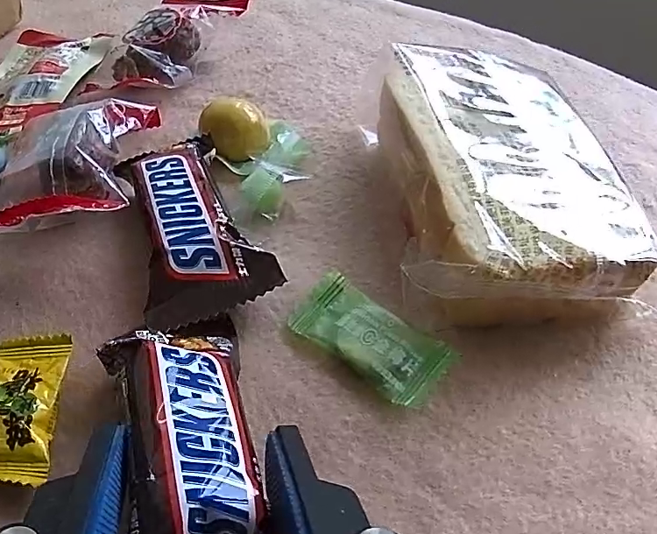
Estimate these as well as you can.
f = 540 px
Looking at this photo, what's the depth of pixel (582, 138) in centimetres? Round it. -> 18 centimeters
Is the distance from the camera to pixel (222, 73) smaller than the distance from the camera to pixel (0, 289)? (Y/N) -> N
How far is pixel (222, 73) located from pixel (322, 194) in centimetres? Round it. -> 10 centimeters
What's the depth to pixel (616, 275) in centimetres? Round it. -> 15 centimeters
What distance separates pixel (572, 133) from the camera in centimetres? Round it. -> 18 centimeters
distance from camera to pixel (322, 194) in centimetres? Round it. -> 20 centimeters
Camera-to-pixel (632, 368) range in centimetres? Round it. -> 16 centimeters
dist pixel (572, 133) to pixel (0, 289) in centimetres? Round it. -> 21 centimeters
